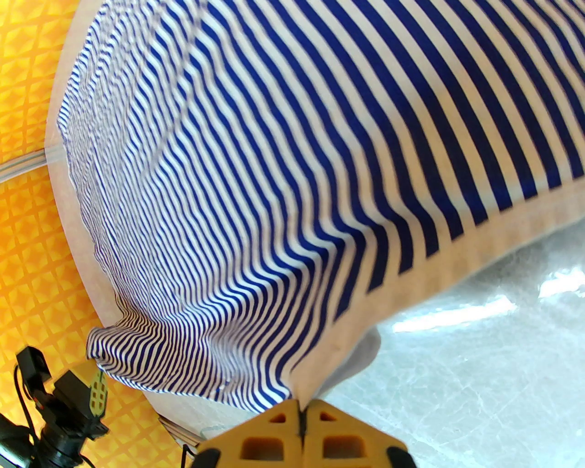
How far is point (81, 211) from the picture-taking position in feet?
1.173

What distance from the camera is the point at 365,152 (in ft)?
0.348

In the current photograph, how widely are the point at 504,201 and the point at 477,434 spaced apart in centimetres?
11.3

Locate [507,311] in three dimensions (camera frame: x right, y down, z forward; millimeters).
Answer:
(77, 23, 88)

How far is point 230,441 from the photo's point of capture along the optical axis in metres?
0.062

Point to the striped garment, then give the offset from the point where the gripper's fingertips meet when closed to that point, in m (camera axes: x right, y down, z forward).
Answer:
(273, 182), offset (-0.011, -0.079, 0.047)

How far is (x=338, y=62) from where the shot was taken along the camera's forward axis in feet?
0.319

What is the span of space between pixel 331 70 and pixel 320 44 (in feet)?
0.041

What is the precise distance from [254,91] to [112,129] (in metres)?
0.179

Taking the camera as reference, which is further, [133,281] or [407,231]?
[133,281]

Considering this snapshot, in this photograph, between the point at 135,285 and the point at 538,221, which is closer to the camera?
the point at 538,221

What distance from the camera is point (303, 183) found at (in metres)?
0.127

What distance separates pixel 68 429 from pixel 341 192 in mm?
356

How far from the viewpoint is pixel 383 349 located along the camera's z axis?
12.8 centimetres

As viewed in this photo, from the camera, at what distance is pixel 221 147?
5.83 inches

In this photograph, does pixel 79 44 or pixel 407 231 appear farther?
pixel 79 44

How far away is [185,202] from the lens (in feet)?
0.594

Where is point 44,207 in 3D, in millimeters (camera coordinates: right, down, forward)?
(-604, -102, 537)
